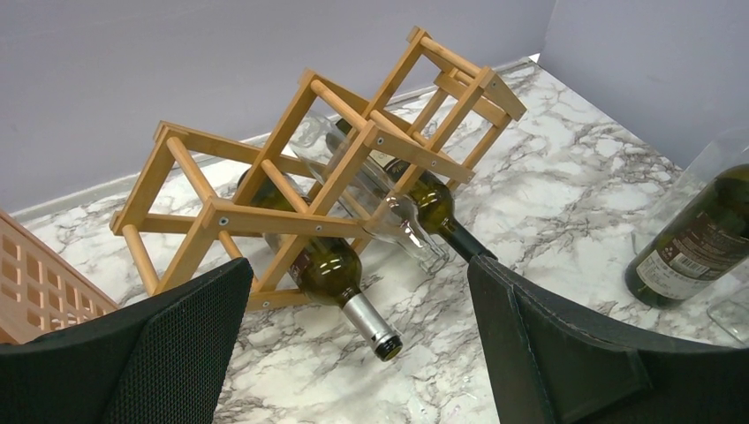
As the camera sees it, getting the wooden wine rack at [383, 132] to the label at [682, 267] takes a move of 13 inches right, 5 inches down and 3 inches forward.
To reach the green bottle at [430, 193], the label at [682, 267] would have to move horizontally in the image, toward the left.
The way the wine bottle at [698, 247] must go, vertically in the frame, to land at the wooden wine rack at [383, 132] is up.
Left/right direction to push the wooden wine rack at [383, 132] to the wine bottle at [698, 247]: right.
